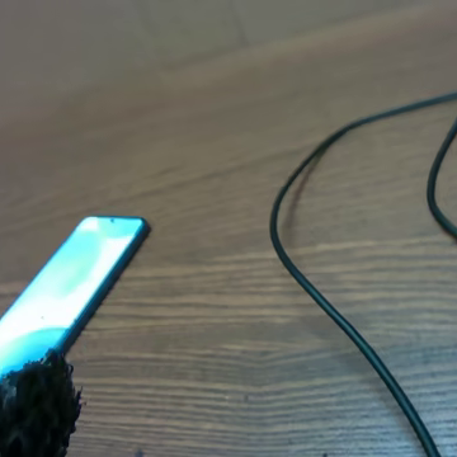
**Question:** do i go right to grab the phone?
**Answer:** No.

**Question:** Distance from the jaw tips to the phone along the approach axis? Reply in plain English.
**Answer:** The phone is 15.7 cm ahead.

